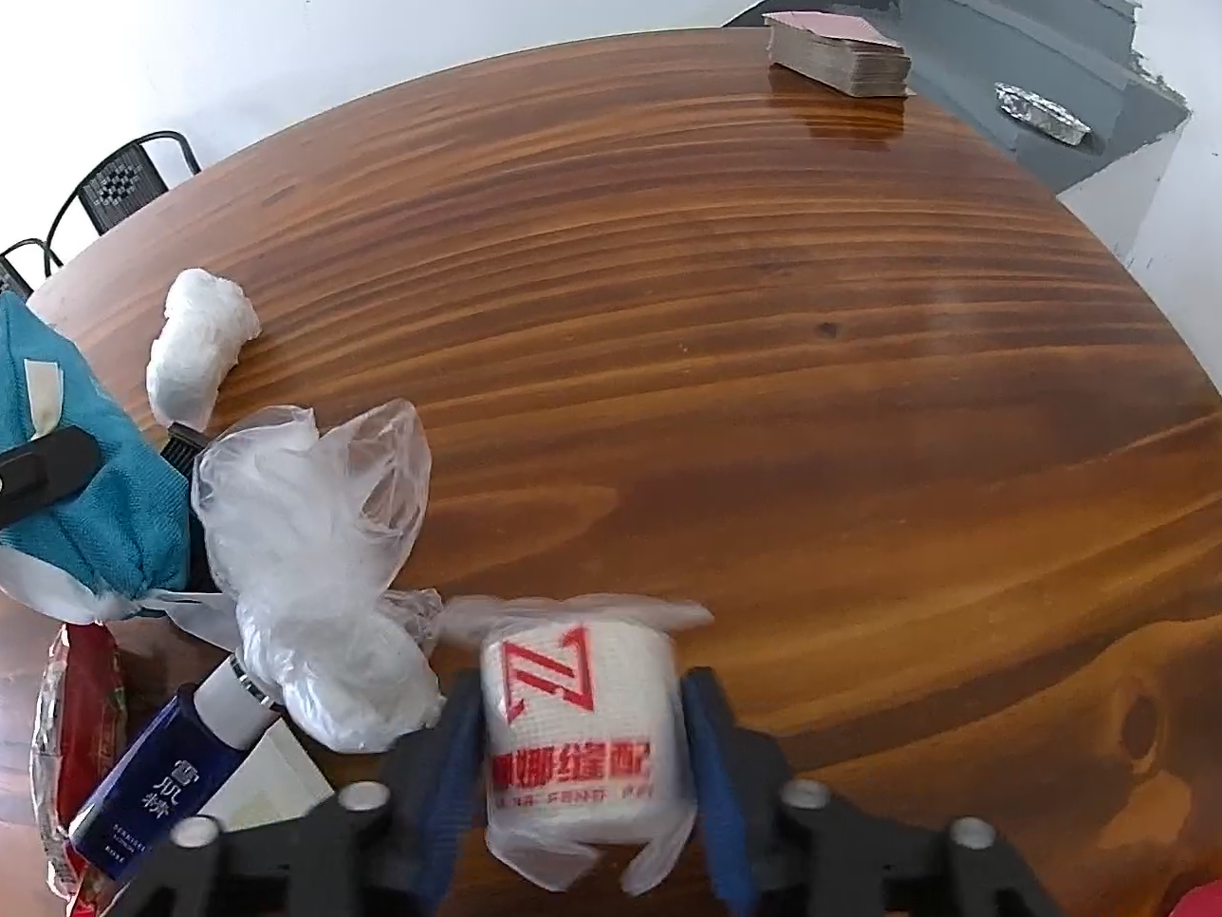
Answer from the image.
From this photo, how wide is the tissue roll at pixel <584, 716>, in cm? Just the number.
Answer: 3.4
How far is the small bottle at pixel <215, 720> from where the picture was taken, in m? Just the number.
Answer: 0.119
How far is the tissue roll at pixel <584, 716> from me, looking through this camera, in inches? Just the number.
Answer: 3.7
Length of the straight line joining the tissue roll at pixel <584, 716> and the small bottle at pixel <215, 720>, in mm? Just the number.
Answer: 96
